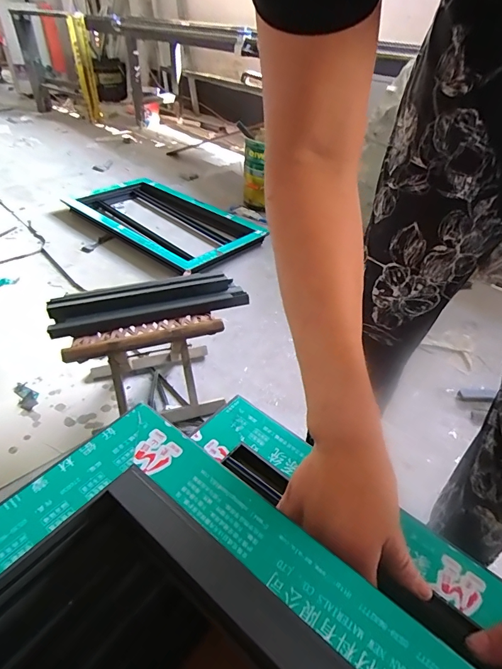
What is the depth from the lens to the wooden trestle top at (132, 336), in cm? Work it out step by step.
Edge pixels: (60, 354), (221, 320)
Actual size across the line of sight ≈ 34.0 cm
Apparent size = √((221 − 60)² + (354 − 320)²) = 165 px
Focal length ≈ 390 px
Distance = focal length × actual size ÷ apparent size = 390 × 34.0 ÷ 165 = 80.4 cm
